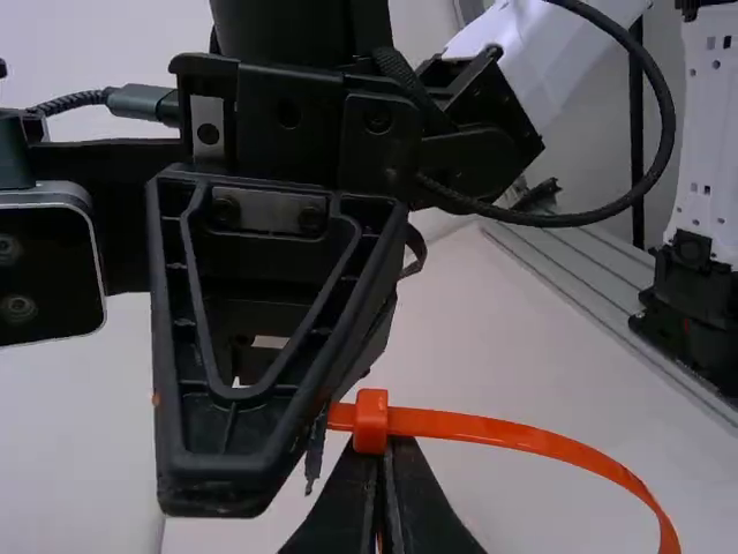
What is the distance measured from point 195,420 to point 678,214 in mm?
431

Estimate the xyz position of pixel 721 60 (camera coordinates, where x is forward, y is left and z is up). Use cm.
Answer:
(30.7, -23.5, 15.2)

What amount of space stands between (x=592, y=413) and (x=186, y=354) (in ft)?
1.779

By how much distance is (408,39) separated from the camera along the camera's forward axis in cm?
76.8

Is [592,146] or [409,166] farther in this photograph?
[592,146]

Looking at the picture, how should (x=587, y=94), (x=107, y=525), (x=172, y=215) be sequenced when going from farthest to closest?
(x=587, y=94) > (x=107, y=525) > (x=172, y=215)

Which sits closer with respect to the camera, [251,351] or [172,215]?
[172,215]

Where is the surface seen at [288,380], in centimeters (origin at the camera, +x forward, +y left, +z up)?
(7.7, 1.5, -1.7)

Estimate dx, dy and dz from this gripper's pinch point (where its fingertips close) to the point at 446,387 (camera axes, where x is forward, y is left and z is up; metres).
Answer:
(0.542, -0.095, -0.115)

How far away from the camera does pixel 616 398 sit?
1.713 feet

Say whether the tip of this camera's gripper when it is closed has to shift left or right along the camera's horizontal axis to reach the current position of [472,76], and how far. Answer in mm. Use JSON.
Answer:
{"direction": "right", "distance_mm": 42}

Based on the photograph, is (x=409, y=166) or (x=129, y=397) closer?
(x=409, y=166)

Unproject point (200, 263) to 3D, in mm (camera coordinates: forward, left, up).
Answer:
(113, 45, 4)

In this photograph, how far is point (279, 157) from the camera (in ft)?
0.416

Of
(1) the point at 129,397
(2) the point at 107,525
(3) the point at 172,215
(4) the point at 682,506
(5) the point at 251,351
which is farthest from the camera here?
(1) the point at 129,397

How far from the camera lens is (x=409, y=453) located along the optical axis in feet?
0.251

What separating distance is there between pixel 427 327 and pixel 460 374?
0.129 m

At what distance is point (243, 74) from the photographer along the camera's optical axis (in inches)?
4.70

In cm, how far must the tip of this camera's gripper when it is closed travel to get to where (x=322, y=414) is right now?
1.8

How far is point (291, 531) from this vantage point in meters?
0.552

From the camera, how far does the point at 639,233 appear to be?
2.778 feet

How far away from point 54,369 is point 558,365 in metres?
0.695

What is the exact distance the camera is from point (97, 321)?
0.138m

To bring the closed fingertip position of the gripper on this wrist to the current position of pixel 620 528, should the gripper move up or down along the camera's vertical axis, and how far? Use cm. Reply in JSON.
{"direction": "down", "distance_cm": 19.7}

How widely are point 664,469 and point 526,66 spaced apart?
42.7cm

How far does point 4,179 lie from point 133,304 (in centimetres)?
88.3

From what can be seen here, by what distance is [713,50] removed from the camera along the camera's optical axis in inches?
12.16
